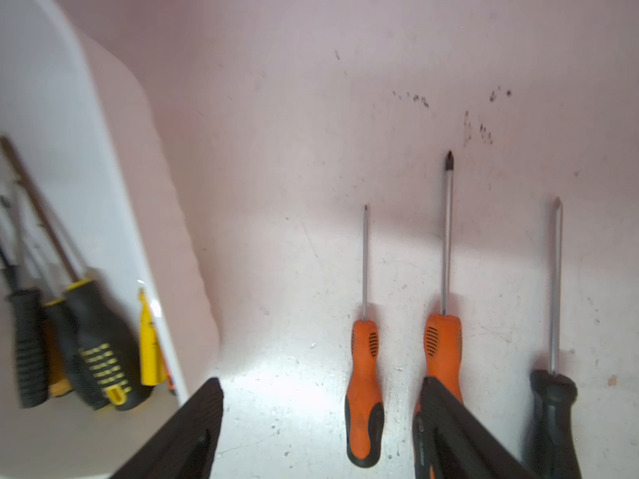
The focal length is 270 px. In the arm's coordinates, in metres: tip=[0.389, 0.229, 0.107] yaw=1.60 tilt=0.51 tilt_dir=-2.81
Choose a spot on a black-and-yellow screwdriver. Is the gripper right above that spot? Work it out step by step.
Black-and-yellow screwdriver: at (107, 343)
Spot straight below the gripper: (350, 321)
Error right in the picture: about -0.170 m
Error up in the picture: about -0.017 m
Picture right, in the arm's axes = (cos(yaw), sin(yaw)) = (cos(1.60), sin(1.60)) = (-0.029, 1.000)
Picture up, in the arm's axes = (-sin(yaw), cos(yaw)) = (-1.000, -0.029)
Move = error right * picture right + error up * picture up = -0.170 * (-0.029, 1.000) + (-0.017) * (-1.000, -0.029) = (0.022, -0.170) m
Goal = tip + move = (0.389, 0.229) + (0.022, -0.170) = (0.411, 0.059) m
Length of the move = sqrt(0.022^2 + (-0.170)^2) = 0.171 m
Lined up (within 0.02 m)? 0.171 >= 0.02, so no
